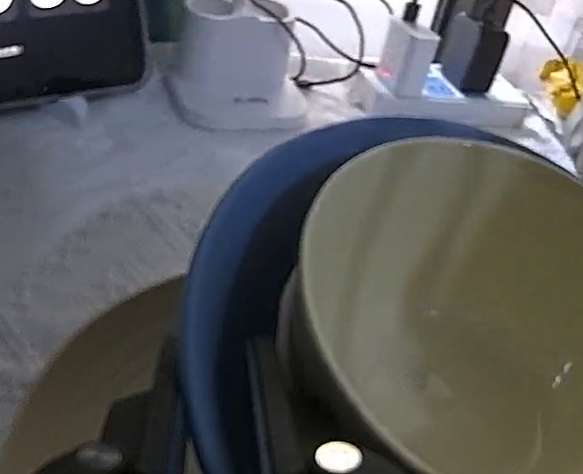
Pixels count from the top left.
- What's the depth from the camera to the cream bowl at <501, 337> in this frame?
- 16.8 cm
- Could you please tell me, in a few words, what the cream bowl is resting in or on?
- A dark blue dish
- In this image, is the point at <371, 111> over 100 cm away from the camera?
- no
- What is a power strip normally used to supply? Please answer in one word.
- Electricity
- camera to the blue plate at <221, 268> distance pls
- 12.1 cm
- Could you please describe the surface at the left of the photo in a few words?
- A mottled grey tabletop
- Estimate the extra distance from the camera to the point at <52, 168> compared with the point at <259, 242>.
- 16.4 cm
